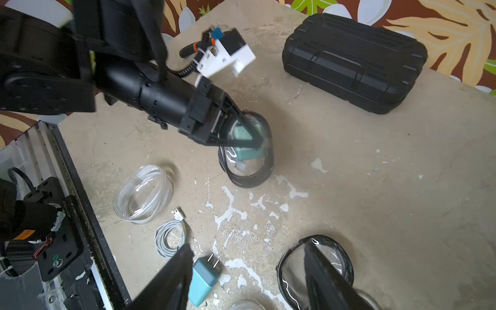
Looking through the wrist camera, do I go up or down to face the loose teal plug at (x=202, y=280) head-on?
down
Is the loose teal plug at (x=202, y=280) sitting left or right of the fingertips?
left
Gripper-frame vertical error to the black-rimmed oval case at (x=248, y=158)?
1.0 inches down
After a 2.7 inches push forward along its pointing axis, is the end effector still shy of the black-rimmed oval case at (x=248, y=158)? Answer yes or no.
yes
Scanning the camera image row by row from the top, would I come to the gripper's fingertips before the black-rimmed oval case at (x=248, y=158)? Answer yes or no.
no
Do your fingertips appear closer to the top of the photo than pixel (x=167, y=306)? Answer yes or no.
yes
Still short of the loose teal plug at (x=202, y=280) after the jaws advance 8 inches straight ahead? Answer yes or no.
no
